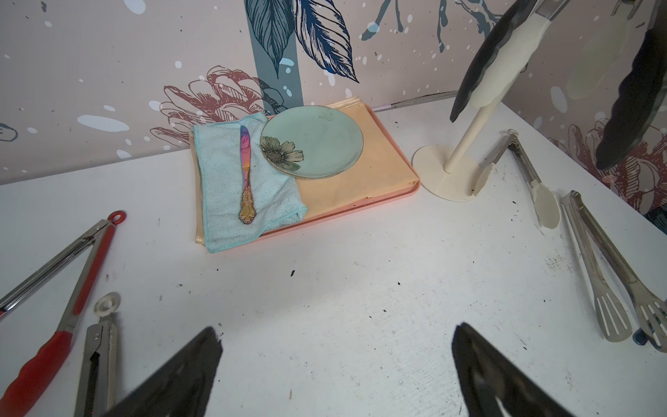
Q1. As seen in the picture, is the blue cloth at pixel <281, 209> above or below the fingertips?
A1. above

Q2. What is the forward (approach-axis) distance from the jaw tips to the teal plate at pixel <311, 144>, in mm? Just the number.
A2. 405

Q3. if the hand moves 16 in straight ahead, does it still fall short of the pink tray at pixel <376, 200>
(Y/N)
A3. N

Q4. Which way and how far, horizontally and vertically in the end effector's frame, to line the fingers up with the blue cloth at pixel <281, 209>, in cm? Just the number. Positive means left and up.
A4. 7.3, -7.3

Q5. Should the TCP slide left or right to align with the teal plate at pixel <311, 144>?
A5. left

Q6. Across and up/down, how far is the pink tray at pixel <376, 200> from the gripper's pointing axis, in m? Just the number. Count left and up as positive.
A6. -0.077, -0.091

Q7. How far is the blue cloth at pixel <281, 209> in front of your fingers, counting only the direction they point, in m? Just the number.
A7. 0.239

